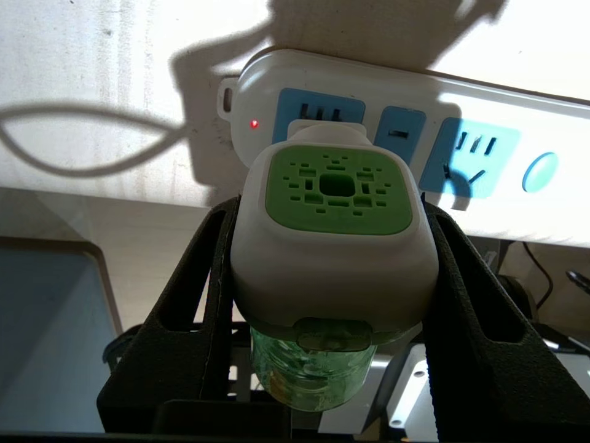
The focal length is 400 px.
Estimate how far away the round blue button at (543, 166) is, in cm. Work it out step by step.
Actual size: about 1.9 cm
Endpoints: (527, 191), (553, 152)
Apparent size = sqrt((553 - 527)^2 + (191 - 152)^2) = 47 px
Distance from the camera = focal length * actual size / apparent size = 400 * 1.9 / 47 = 16.2 cm
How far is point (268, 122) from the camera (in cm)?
16.4
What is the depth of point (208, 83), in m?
0.18
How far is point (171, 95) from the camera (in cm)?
18.7
